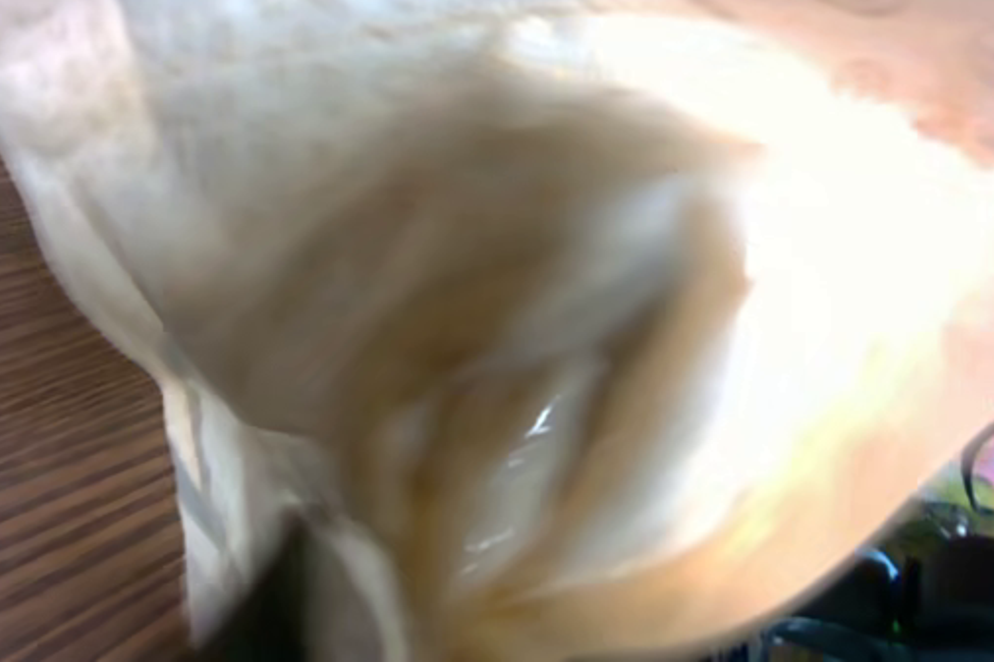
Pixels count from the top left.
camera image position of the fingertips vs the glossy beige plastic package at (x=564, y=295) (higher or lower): Lower.
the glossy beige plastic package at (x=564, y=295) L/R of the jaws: Right.
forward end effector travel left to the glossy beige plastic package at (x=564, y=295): 9 centimeters.
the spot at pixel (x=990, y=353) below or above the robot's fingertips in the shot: Above.
